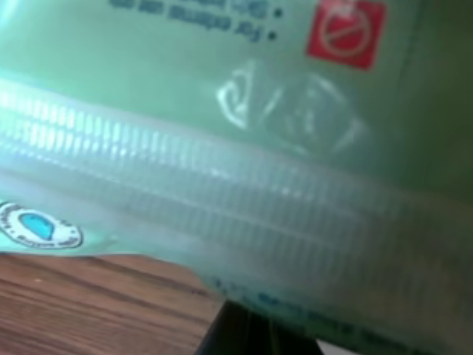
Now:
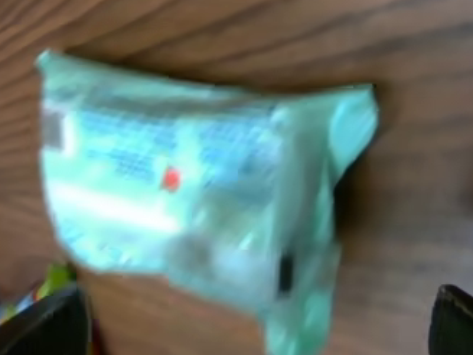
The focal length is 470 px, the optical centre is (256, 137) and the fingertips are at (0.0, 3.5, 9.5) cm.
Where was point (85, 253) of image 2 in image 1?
out of view
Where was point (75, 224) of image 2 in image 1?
out of view
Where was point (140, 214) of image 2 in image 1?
[198, 142]
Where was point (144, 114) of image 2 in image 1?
out of view
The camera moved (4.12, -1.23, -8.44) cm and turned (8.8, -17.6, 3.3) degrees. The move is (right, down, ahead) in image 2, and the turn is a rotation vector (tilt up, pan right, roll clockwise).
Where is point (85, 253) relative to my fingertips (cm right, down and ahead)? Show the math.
Match in image 1: out of view, so can't triangulate
Depth by eye ≈ 15.2 cm
Right of the camera = (x − centre x) × depth / focal length = (85 − 256) × 15.2 / 470 = -5.5 cm
Down from the camera = (y − centre y) × depth / focal length = (253 − 137) × 15.2 / 470 = 3.8 cm
From the fingertips = (right, down, depth) − fingertips = (-5.5, 3.8, 15.2) − (0.0, 3.5, 9.5) = (-5.5, 0.3, 5.7) cm
Is that point where the fingertips would close? no
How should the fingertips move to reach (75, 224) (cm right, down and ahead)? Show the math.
Match in image 1: out of view, so can't triangulate
Depth by eye ≈ 15.0 cm
Right of the camera = (x − centre x) × depth / focal length = (75 − 256) × 15.0 / 470 = -5.8 cm
Down from the camera = (y − centre y) × depth / focal length = (224 − 137) × 15.0 / 470 = 2.8 cm
From the fingertips = (right, down, depth) − fingertips = (-5.8, 2.8, 15.0) − (0.0, 3.5, 9.5) = (-5.8, -0.7, 5.5) cm
Is that point where the fingertips would close? no
